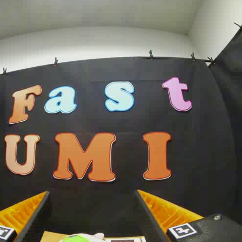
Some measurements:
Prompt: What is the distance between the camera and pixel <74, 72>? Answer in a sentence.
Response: From the viewpoint of this photo, pixel <74, 72> is 48.1 in away.

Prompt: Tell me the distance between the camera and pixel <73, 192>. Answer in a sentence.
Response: The distance from the camera to pixel <73, 192> is 31.8 in.

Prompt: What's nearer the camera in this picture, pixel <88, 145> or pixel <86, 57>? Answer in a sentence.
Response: Of pixel <88, 145> and pixel <86, 57>, the shallower in depth is pixel <88, 145>.

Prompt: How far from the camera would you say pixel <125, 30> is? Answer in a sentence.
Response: The depth at pixel <125, 30> is 74.4 in.

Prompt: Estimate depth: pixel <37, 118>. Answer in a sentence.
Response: Relative to the camera, pixel <37, 118> sits at a depth of 40.9 in.

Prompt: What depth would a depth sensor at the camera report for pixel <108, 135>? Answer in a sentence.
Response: Pixel <108, 135> sits 37.6 in from the camera.

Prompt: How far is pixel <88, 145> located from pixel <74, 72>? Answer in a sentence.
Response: The distance of pixel <88, 145> from pixel <74, 72> is about 27.9 in.

